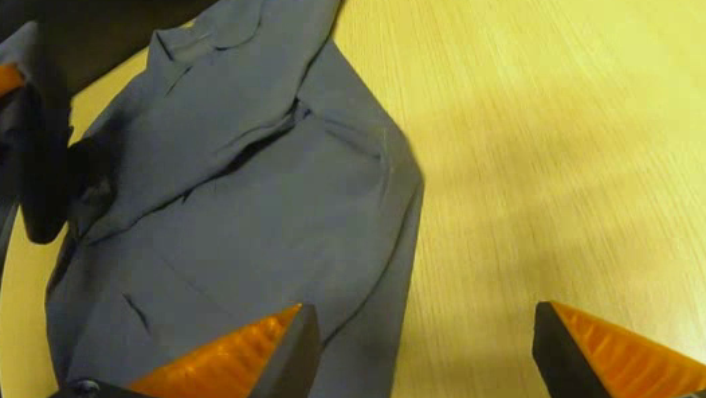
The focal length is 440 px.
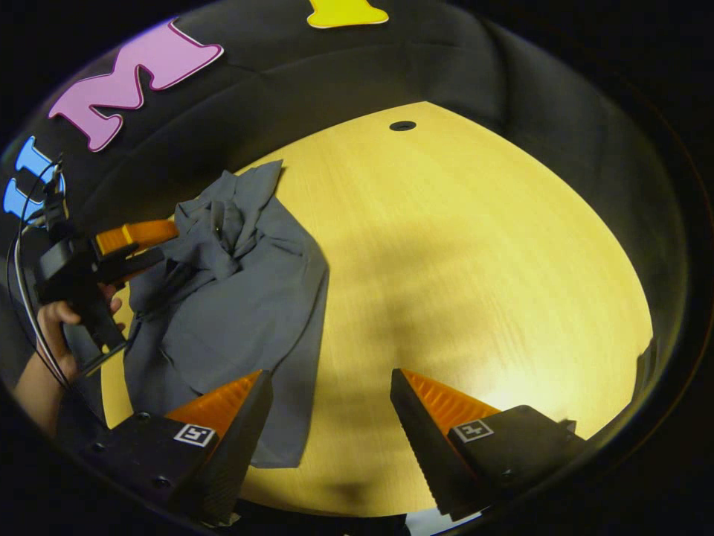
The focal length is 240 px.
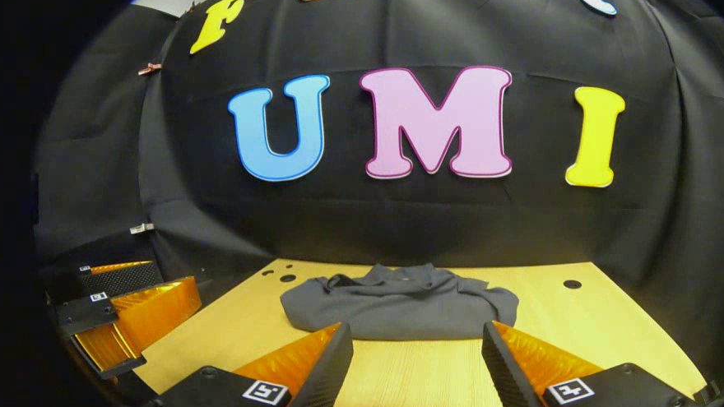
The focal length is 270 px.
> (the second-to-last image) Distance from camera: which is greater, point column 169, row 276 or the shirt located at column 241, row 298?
Point column 169, row 276 is deeper.
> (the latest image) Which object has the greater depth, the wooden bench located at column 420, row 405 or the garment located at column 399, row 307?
The garment is the farther one.
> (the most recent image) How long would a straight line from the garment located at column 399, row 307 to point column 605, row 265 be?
Best guess: 72.7 centimeters.
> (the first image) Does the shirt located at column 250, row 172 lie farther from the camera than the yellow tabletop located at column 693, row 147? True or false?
true
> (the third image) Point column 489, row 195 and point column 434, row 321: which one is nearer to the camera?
Point column 434, row 321 is in front.
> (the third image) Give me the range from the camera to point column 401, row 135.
It's roughly 61.0 centimeters from the lens.
